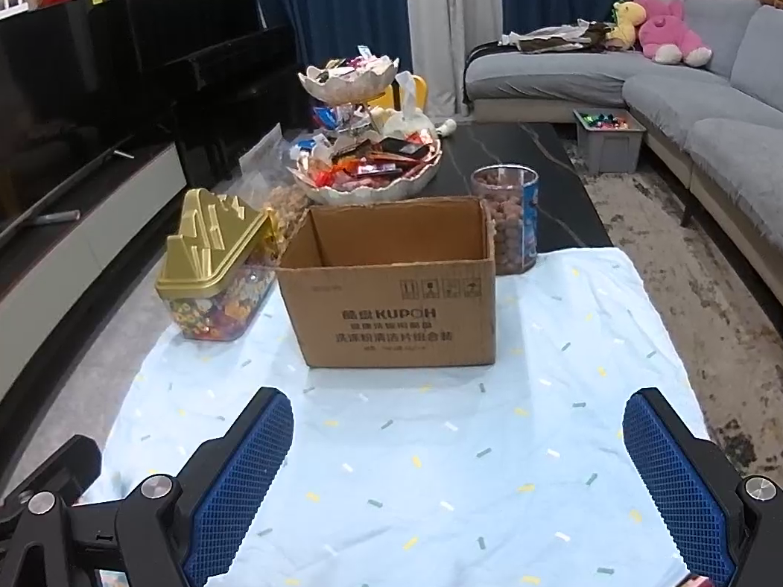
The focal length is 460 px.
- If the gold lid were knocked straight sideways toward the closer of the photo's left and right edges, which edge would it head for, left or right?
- Left
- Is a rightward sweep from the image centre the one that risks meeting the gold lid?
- No
